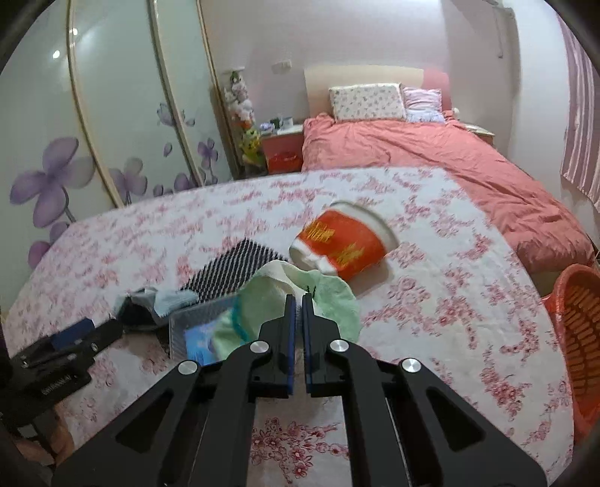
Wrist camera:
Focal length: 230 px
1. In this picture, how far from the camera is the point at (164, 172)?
The z-distance from the camera to the point at (164, 172) is 127.8 cm.
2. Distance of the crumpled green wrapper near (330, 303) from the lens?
From the viewpoint of this photo, the crumpled green wrapper near (330, 303) is 13.7 cm away.
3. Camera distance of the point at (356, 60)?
The z-distance from the camera to the point at (356, 60) is 163.1 cm.
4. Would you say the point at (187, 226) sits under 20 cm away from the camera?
No.
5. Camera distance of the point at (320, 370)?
The distance from the camera to the point at (320, 370) is 7.1 cm.
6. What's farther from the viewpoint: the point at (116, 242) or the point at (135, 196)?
Depth comparison of the point at (116, 242) and the point at (135, 196): the farther is the point at (135, 196).
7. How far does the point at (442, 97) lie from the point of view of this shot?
The point at (442, 97) appears at a camera distance of 164.6 cm.
